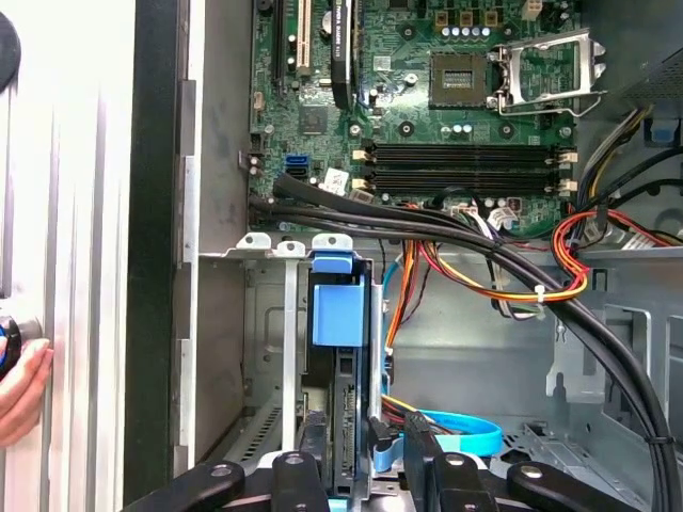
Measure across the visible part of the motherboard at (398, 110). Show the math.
Real size ≈ 24.3 cm
Edges: (252, 103), (573, 119)
Size in pixels = √((573 − 252)² + (119 − 103)²) = 321 px
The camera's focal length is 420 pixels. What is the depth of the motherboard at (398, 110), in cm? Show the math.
Distance = focal length × real size / size in pixels = 420 × 24.3 / 321 = 31.8 cm
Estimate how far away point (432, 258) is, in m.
0.259
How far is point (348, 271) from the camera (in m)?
0.179
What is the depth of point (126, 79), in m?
0.353
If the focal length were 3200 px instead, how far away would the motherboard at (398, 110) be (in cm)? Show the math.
Distance = focal length × real size / size in pixels = 3200 × 24.3 / 321 = 242.2 cm
